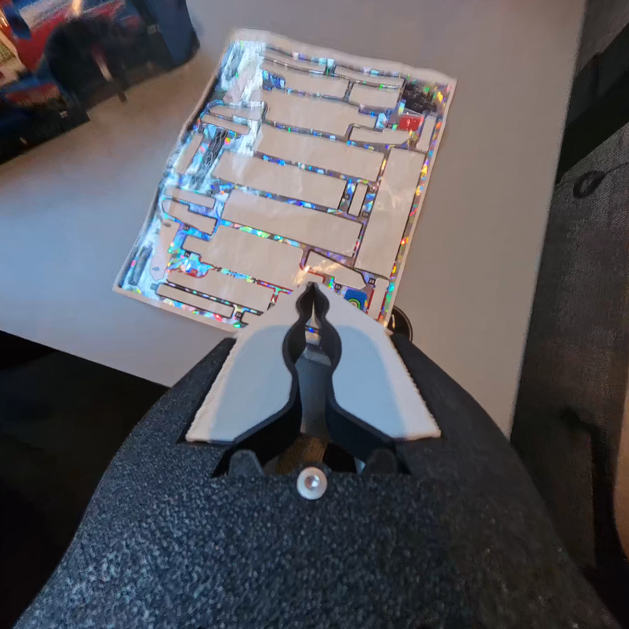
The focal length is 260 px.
farther-by the spot at pixel 165,38 vs the spot at pixel 344,466:
3.3 cm
the spot at pixel 165,38 to the spot at pixel 127,240 dist:
13.4 cm
the spot at pixel 389,46 observed depth:
18.4 cm
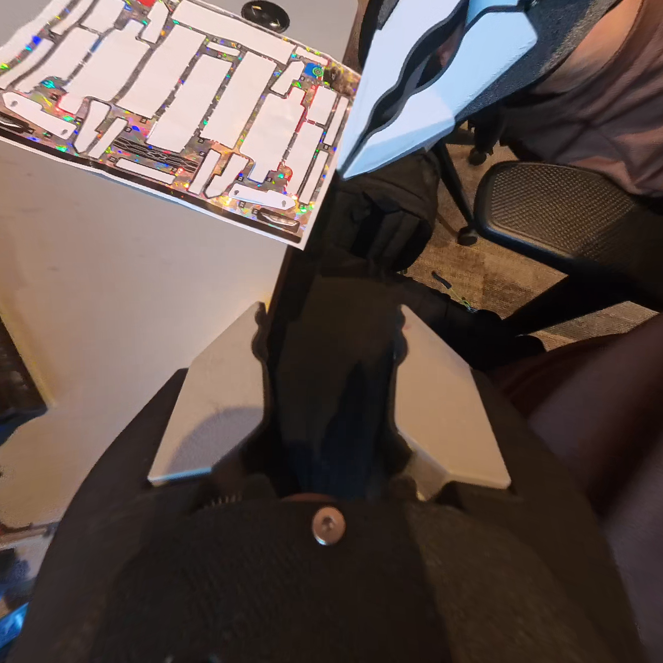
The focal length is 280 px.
the spot at pixel 335,123 to the spot at pixel 424,490 dist:
22.6 cm
the spot at pixel 9,636 observed depth:
9.6 cm
